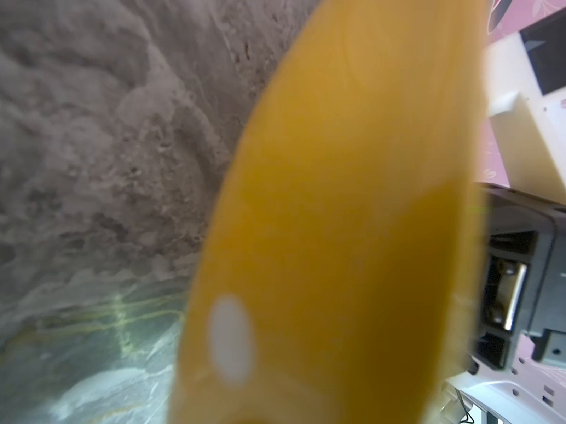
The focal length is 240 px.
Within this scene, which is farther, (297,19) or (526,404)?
(526,404)

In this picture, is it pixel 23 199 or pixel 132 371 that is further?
pixel 132 371

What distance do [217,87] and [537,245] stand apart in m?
0.127

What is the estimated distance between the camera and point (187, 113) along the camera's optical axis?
0.066 metres

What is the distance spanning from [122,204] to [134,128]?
19mm

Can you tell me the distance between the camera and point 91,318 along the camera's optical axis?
73 mm

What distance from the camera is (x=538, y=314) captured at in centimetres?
9.4

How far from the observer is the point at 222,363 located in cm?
9.3

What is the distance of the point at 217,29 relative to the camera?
6.2 cm

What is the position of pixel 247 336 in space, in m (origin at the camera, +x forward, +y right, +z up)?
(0.090, -0.013, -0.043)

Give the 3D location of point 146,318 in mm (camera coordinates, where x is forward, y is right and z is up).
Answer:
(89, -48, -35)

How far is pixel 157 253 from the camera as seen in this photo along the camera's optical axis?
3.14 inches

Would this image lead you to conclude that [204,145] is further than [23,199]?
Yes

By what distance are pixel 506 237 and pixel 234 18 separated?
0.129 m

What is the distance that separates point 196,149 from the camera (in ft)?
0.240

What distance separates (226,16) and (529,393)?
378mm

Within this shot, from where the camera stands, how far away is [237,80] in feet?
0.238

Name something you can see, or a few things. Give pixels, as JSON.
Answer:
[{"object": "blurred plate", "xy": [326, 220]}]
